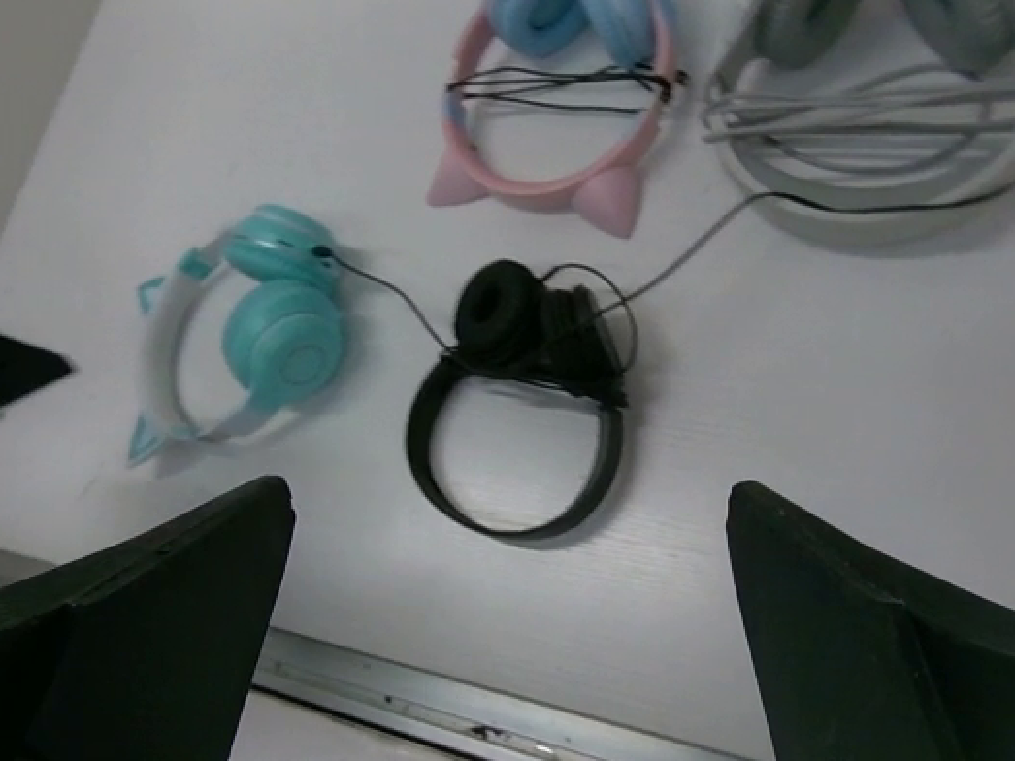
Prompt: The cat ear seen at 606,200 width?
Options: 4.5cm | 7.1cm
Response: 4.5cm

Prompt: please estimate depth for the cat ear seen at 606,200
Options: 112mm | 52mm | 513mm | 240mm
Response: 513mm

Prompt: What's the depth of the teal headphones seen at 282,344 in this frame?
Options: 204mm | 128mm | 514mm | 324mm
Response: 514mm

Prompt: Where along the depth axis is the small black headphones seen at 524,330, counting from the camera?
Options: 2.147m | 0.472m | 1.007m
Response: 0.472m

